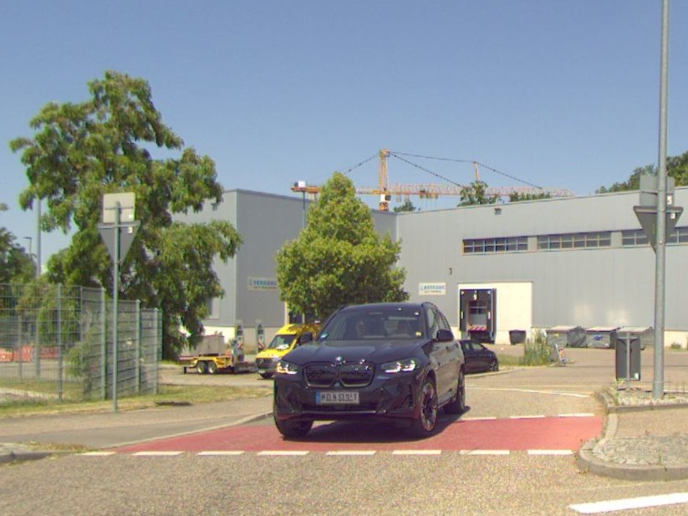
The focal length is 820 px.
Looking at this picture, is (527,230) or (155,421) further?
(527,230)

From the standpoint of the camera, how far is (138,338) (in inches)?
837

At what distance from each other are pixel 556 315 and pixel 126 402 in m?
53.9

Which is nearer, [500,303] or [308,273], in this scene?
[308,273]

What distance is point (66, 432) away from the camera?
976cm

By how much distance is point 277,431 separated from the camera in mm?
9777

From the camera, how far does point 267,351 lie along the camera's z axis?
4000 centimetres

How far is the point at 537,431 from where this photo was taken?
30.6 ft

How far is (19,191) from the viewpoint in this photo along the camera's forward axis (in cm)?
2600

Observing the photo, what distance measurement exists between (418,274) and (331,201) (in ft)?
114

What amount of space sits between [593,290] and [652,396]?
51996 mm

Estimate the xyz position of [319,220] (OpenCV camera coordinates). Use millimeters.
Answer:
(-1069, -1716, 40111)

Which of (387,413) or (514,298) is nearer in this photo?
(387,413)

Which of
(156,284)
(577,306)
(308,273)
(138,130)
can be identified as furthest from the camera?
(577,306)

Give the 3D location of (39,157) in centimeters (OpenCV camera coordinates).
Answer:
(-871, -275, 2520)

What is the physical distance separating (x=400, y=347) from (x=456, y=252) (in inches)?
2420

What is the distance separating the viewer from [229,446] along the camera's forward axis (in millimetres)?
8806

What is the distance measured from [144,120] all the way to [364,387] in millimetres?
18796

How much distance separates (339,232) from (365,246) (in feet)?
6.81

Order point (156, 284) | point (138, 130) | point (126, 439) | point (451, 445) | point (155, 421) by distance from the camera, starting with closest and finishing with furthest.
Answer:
point (451, 445) → point (126, 439) → point (155, 421) → point (156, 284) → point (138, 130)

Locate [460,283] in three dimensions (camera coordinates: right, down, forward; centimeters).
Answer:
(998, 212, 6943)

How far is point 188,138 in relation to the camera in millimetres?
26671

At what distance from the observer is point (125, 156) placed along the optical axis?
83.4 ft
